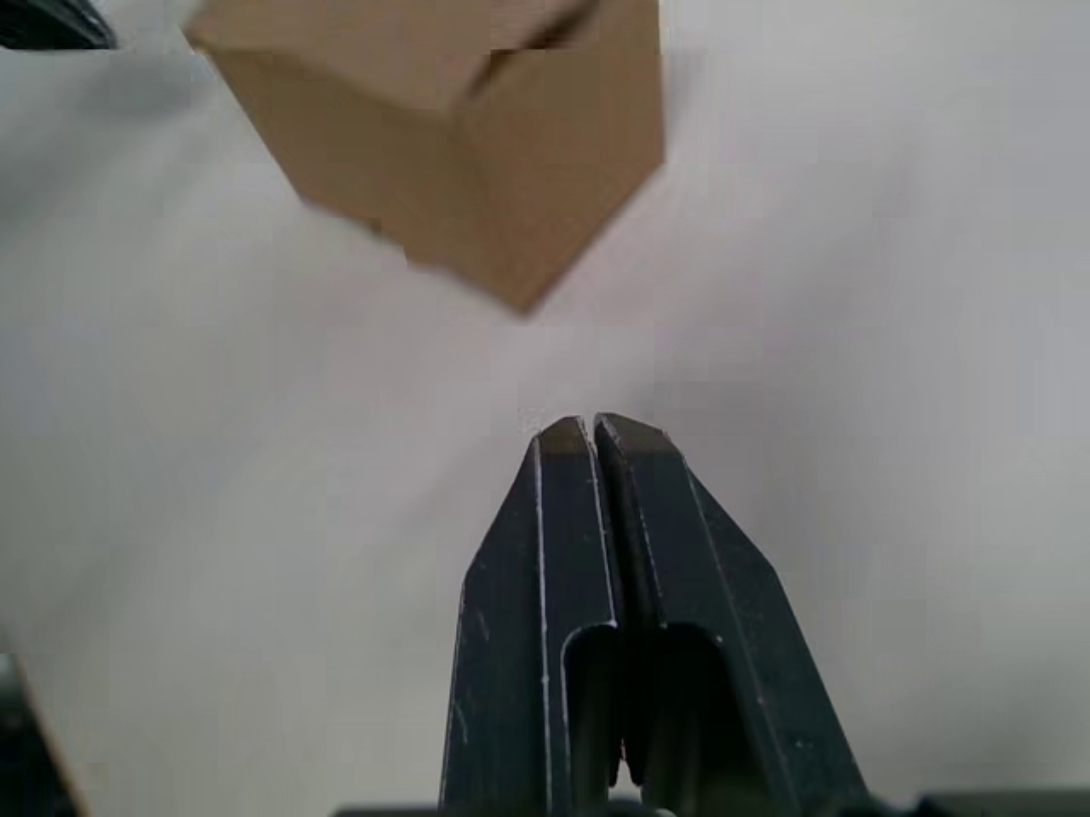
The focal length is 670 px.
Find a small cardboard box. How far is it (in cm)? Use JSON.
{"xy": [482, 128], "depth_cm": 12.6}
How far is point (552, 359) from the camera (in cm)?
16.2
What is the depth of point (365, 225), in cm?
19.4
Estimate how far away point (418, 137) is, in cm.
13.1
